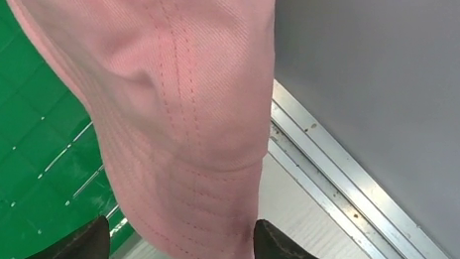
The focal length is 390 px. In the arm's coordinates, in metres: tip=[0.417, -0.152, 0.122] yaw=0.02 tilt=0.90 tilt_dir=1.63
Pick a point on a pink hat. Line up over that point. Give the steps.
Pink hat: pixel (155, 31)
Spot straight below the gripper: (181, 228)
Offset right in the picture: about -0.004 m
Offset up in the picture: about 0.062 m
Picture right, in the arm's axes = (cos(yaw), sin(yaw)) = (cos(0.02), sin(0.02)) = (1.000, 0.020)
Picture up, in the arm's axes = (-sin(yaw), cos(yaw)) = (-0.020, 1.000)
Move = offset right * picture right + offset up * picture up = -0.004 * (1.000, 0.020) + 0.062 * (-0.020, 1.000) = (-0.005, 0.062) m
Goal = tip + move = (0.417, -0.152) + (-0.005, 0.062) = (0.412, -0.090) m
Distance to move = sqrt((-0.005)^2 + 0.062^2) = 0.062 m
Lined up already (within 0.02 m)? 0.062 >= 0.02, so no
